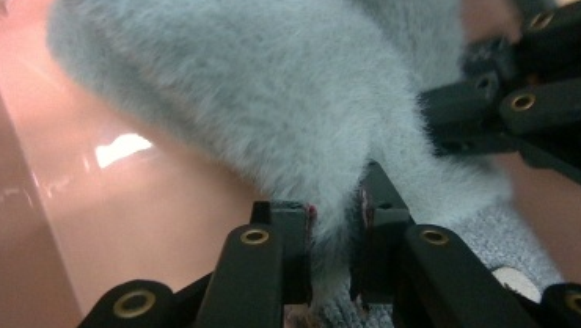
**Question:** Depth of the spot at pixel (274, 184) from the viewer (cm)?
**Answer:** 9 cm

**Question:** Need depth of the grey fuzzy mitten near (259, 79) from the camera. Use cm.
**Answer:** 9 cm

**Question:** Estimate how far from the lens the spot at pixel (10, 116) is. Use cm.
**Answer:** 15 cm

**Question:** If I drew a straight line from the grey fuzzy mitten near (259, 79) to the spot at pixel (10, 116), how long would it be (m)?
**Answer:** 0.13 m

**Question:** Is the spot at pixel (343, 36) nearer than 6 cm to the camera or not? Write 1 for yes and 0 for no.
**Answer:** 0

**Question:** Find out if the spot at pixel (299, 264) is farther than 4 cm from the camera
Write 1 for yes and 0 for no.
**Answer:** 1

